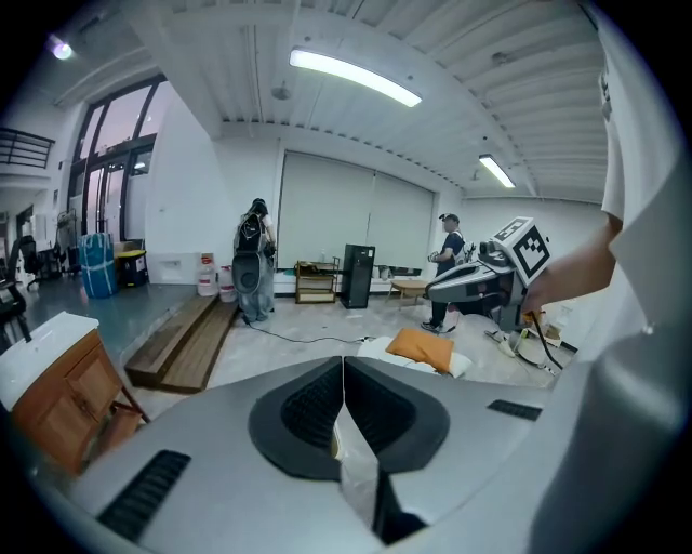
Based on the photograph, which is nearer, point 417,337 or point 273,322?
point 417,337

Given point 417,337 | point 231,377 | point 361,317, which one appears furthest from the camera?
point 361,317

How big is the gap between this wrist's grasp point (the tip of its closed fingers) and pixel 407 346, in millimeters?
1403

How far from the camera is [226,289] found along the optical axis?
202.6 centimetres

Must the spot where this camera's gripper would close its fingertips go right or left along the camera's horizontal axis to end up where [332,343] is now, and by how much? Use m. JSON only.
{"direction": "left", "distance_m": 0.119}

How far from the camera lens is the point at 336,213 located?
2881mm

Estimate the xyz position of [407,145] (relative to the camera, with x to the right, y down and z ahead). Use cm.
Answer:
(112.1, -230.1, 225.9)

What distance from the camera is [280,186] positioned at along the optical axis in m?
2.335

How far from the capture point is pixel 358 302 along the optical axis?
106.53 inches

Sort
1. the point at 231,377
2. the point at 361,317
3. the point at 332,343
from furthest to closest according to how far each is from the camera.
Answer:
the point at 361,317
the point at 332,343
the point at 231,377

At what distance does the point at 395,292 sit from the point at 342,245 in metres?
1.688

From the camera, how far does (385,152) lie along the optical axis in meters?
2.651

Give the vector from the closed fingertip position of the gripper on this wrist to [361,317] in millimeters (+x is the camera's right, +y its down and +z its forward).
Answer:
(286, 554, 2331)

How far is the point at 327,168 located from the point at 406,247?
2.381 m

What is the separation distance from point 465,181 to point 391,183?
1.910 metres

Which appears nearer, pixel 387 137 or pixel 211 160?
pixel 211 160

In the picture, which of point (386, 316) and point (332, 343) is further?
point (386, 316)

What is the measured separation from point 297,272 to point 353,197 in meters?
1.736

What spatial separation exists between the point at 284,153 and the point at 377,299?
10.578ft

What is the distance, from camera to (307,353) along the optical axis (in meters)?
1.528

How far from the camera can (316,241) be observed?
9.439 feet

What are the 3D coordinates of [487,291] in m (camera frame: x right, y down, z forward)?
(0.207, 0.020, 0.188)

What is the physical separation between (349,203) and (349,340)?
2391mm

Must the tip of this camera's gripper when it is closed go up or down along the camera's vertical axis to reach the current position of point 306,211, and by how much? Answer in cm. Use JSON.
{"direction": "up", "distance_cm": 121.1}

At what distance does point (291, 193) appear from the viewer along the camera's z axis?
2516 millimetres

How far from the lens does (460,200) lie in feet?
11.913

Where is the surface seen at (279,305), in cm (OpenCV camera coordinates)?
(-99.8, 44.1, 247.4)
